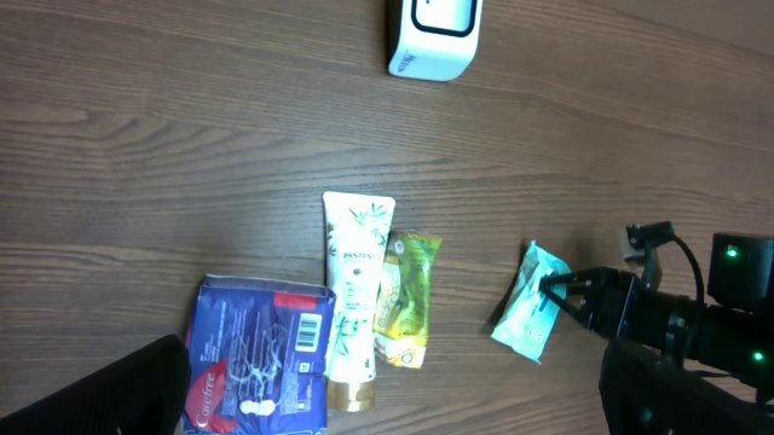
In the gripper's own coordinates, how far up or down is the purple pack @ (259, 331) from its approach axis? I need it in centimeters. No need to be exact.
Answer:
down: 16
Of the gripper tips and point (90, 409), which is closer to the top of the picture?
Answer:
the gripper tips
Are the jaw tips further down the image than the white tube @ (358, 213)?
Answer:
yes
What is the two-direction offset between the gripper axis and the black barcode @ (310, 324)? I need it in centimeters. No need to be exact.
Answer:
left: 7, down: 17
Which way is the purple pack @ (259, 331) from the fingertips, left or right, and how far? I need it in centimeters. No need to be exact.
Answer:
left: 11
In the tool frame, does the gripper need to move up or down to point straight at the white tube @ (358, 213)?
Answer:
down
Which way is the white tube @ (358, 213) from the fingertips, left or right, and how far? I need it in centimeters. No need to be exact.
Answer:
left: 3
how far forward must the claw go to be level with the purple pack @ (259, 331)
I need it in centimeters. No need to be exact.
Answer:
19
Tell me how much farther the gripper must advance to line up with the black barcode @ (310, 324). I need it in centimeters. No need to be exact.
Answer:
20
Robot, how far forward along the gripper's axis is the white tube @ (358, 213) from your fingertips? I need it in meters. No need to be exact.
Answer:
0.30
